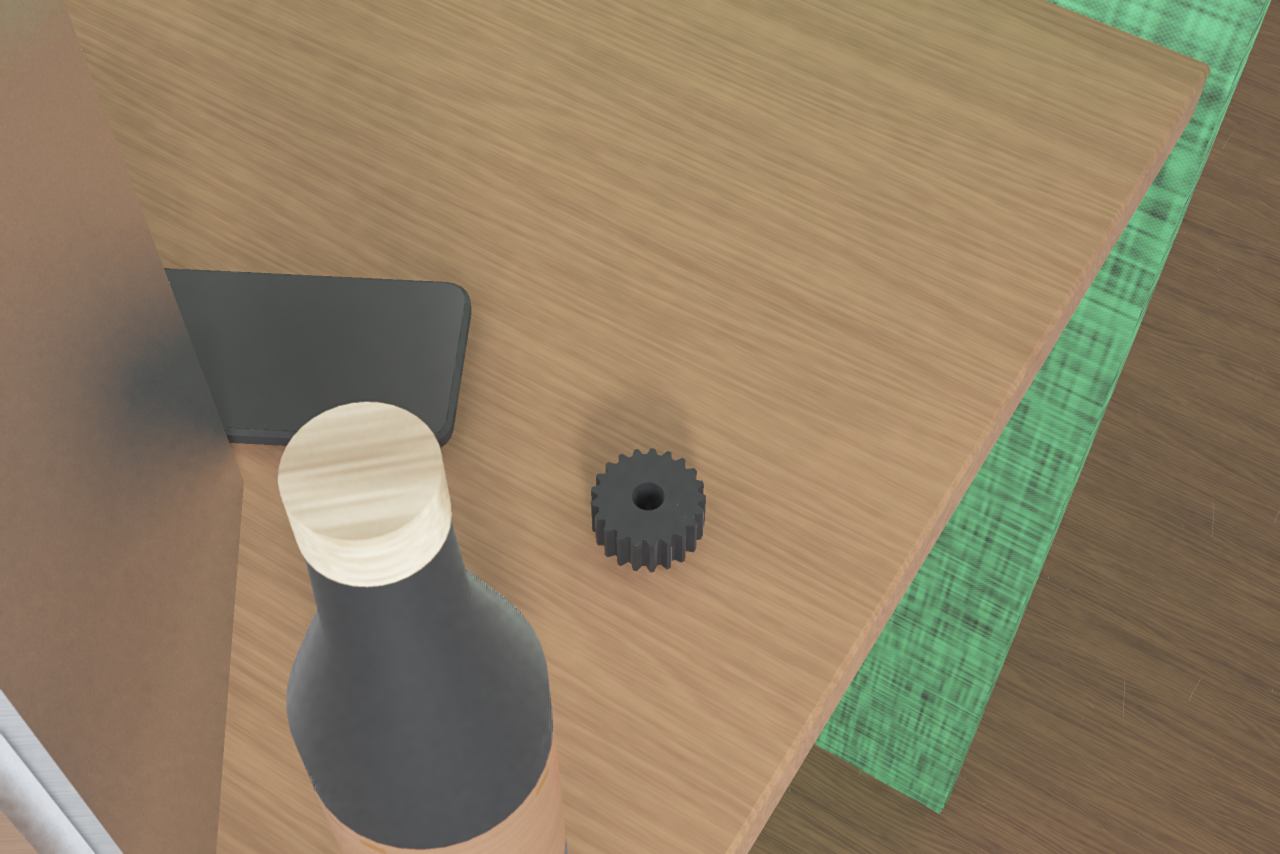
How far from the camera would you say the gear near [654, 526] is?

54.7 centimeters

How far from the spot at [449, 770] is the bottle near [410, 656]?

3.8 centimeters

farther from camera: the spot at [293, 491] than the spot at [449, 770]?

no

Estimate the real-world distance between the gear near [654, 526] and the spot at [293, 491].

25.4 centimeters

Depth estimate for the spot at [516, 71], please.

68.8 centimeters

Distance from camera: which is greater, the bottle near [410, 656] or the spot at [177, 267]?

the spot at [177, 267]

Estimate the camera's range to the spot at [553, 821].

42.8 centimeters

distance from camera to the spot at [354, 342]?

60.0 centimeters

